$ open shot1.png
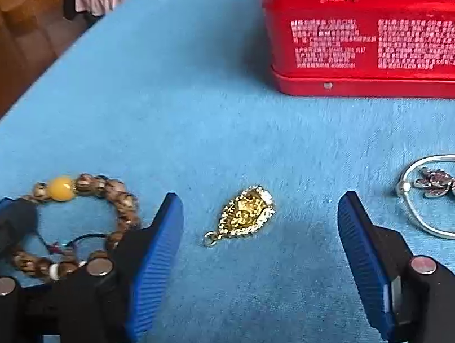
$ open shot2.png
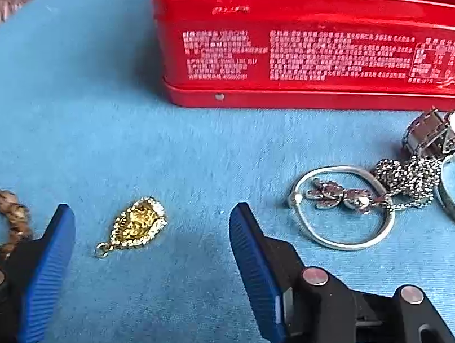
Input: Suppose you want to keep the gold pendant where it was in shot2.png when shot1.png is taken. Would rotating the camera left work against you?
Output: Yes
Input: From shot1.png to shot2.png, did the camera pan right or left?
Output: Right
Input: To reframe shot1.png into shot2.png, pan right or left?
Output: Right
